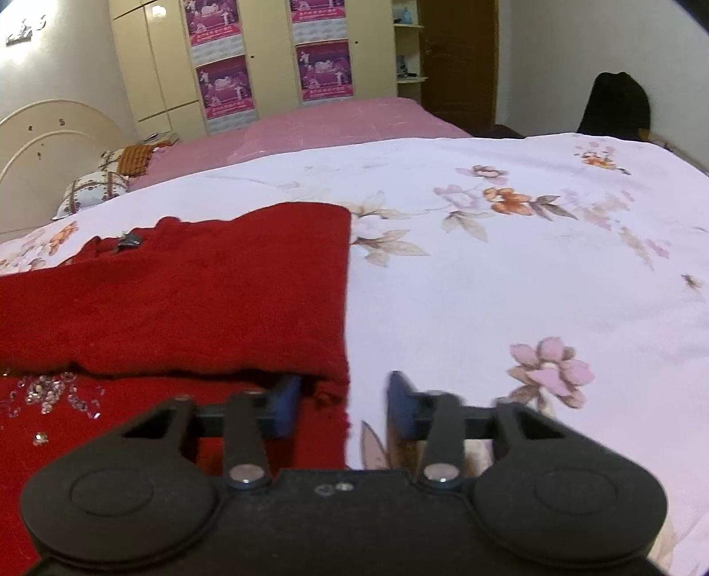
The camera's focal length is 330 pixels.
How far does point (410, 364) lie from the point of view of this shot? Approx. 17.3 cm.
Give the depth of point (401, 325) relative to the camera. Approx. 19.3 cm.
How far are point (576, 259) and point (541, 95) from each other? Approx. 293.7 cm.
Could you estimate how much farther point (541, 95) is from the camera than point (143, 384)? Approx. 190.4 cm.
Is point (527, 159) located more distant from the camera compared to point (576, 259)? Yes.
How far is point (262, 473) from where the picture was taken? Approx. 5.7 cm.
